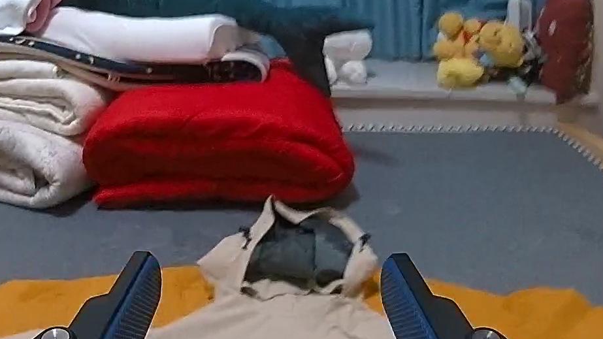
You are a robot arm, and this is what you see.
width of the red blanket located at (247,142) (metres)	0.25
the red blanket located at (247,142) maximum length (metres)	0.57
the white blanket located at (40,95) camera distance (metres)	0.87
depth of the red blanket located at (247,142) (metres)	0.78
